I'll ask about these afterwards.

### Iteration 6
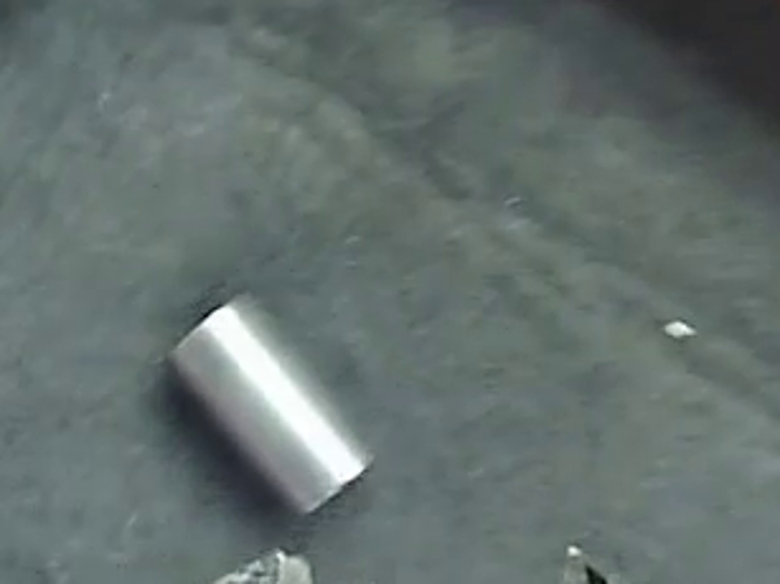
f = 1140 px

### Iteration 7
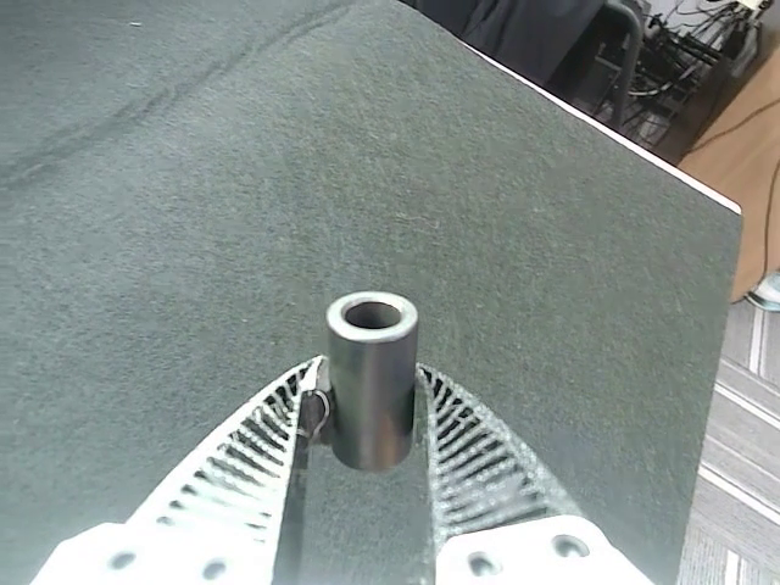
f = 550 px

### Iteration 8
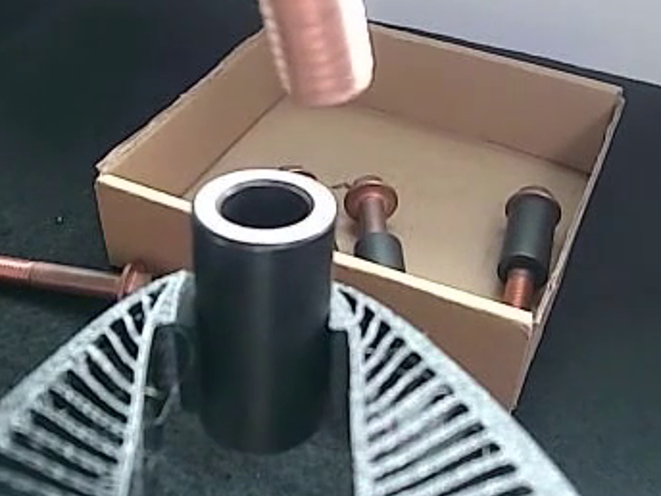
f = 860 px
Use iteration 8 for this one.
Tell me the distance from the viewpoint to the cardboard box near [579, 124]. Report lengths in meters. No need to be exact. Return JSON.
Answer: {"answer_m": 0.37}
